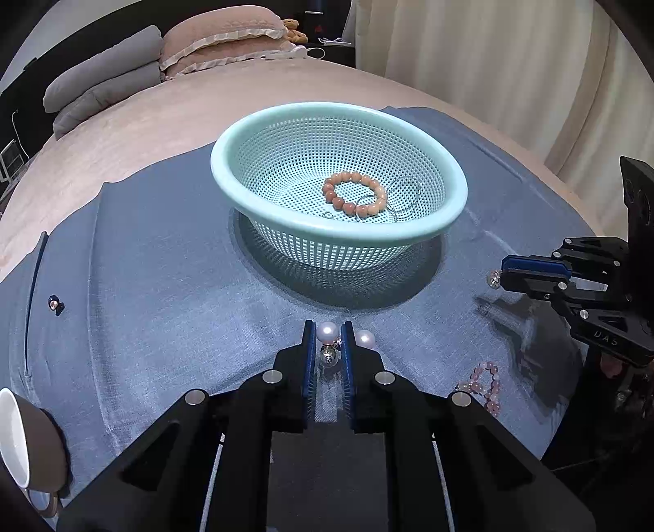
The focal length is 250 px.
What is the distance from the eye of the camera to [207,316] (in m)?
0.167

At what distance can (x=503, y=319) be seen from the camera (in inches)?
7.29

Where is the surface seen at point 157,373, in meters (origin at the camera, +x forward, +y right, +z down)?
(0.134, -0.117, 0.074)

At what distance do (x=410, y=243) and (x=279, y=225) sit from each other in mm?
72

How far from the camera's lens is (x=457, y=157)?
34.2 cm

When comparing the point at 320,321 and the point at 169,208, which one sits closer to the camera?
the point at 320,321

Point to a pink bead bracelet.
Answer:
(484, 385)

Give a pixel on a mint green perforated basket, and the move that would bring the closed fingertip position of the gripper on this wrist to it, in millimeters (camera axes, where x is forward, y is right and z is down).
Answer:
[286, 123], offset (101, -41, -183)

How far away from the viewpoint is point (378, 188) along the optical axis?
254mm

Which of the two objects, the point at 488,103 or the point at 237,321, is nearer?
the point at 237,321

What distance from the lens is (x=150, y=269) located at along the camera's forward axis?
179 millimetres

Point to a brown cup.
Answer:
[29,446]

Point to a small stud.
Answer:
[53, 304]

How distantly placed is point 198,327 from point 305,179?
0.187 meters

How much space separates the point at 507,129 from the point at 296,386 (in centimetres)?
125.0

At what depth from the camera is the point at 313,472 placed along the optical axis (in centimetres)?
11.4

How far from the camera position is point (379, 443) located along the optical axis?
5.05 inches

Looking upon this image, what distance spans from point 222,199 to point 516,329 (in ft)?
1.037

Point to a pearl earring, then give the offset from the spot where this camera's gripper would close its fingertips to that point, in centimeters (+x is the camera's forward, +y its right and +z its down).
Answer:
(328,334), offset (-0.4, 0.1, 0.0)

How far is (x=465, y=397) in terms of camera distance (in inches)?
2.57

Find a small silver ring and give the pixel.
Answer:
[493, 279]

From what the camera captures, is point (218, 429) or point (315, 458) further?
point (315, 458)

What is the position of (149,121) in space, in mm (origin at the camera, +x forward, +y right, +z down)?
(395, -400, -325)
